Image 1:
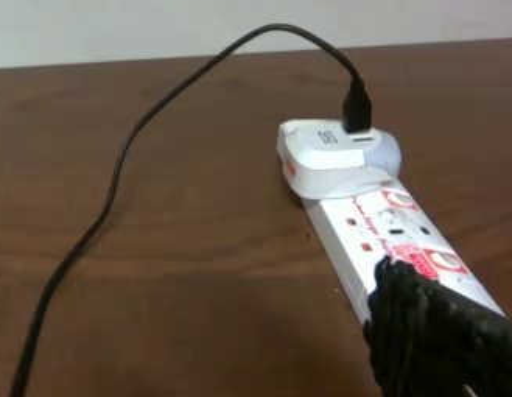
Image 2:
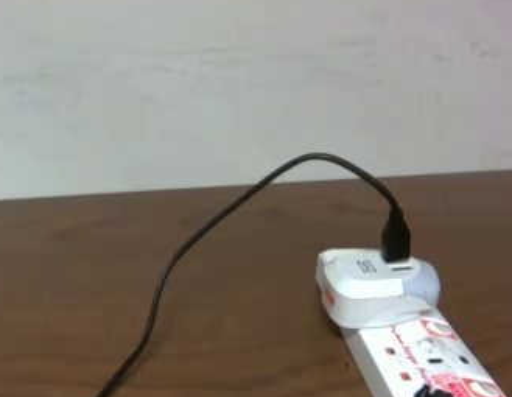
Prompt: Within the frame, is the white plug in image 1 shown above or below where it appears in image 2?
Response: Above.

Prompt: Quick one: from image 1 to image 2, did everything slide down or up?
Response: Down.

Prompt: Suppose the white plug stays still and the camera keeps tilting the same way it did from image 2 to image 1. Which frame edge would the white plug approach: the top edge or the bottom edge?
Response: The top edge.

